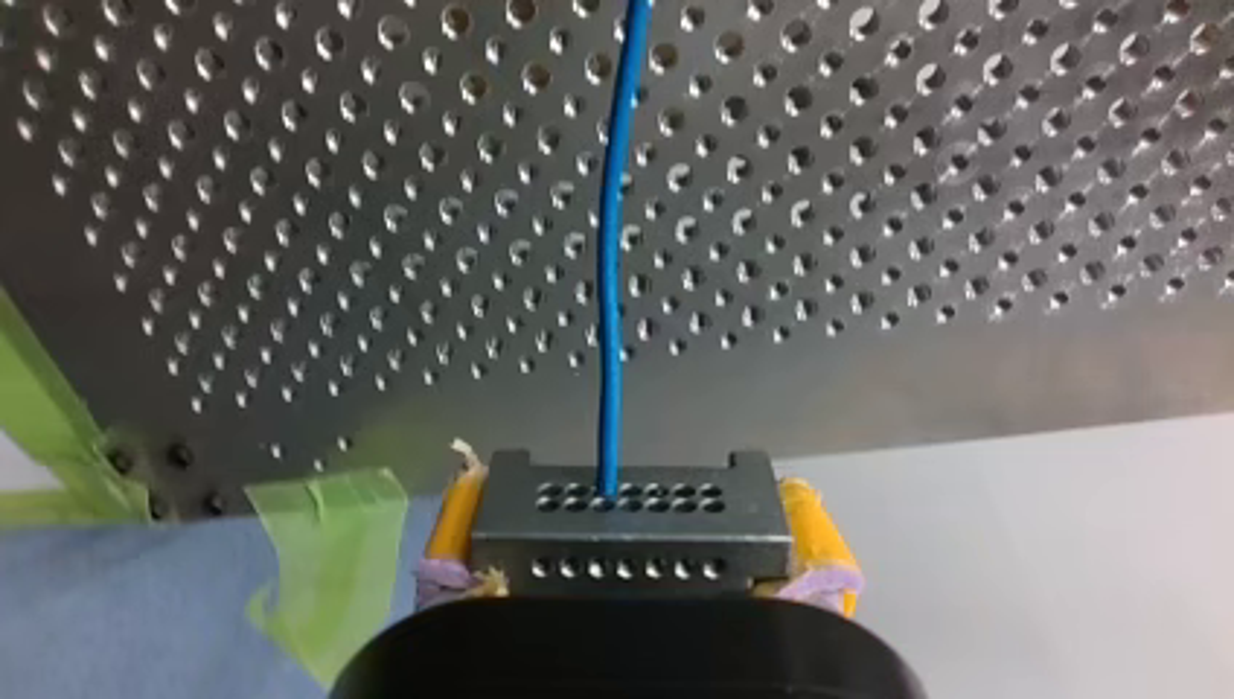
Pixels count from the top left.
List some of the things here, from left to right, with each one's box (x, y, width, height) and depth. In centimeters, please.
- perforated metal sheet: [0, 0, 1234, 516], 31.5 cm
- green tape: [0, 288, 146, 239], 37.0 cm
- blue cloth: [0, 498, 437, 201], 49.8 cm
- green tape: [247, 469, 160, 218], 41.3 cm

